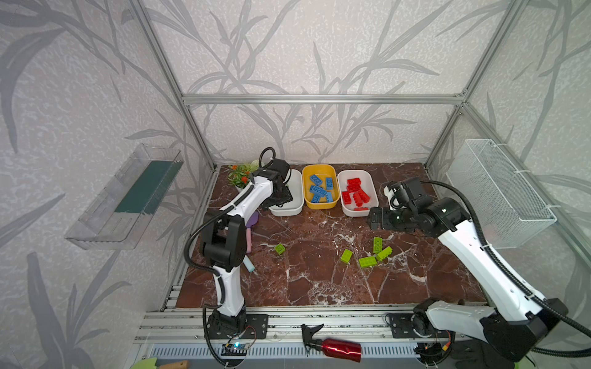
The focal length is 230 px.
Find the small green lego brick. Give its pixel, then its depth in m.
(347, 255), 0.901 m
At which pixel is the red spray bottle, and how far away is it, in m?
(328, 347), 0.680 m
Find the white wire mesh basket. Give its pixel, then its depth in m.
(521, 218), 0.598 m
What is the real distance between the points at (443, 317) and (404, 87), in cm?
83.5
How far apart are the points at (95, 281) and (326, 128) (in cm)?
97.4
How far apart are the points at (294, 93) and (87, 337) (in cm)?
100.4
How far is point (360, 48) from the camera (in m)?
0.834
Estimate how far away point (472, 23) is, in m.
0.775
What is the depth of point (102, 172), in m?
0.622
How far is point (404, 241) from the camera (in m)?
0.948
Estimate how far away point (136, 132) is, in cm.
74.2
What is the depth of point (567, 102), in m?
0.604
